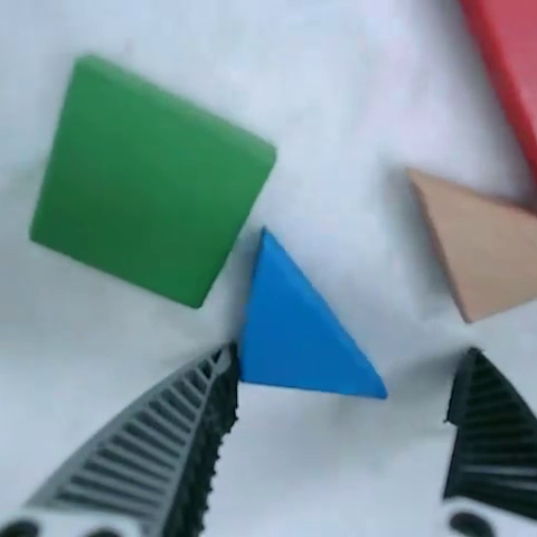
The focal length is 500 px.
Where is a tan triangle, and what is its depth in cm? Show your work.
Pixel: (501, 252)
Edge pixels: (480, 319), (519, 208)
Apparent size = sqrt((519 - 480)^2 + (319 - 208)^2) = 118 px
Actual size ≈ 2.4 cm
Depth = focal length * actual size / apparent size = 500 * 2.4 / 118 = 10.2 cm
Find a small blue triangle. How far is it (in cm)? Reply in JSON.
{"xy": [295, 329], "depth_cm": 11.3}
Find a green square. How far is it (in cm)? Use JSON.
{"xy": [150, 180], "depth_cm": 9.4}
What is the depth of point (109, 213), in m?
0.098
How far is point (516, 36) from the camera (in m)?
0.083
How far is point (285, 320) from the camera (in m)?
0.112
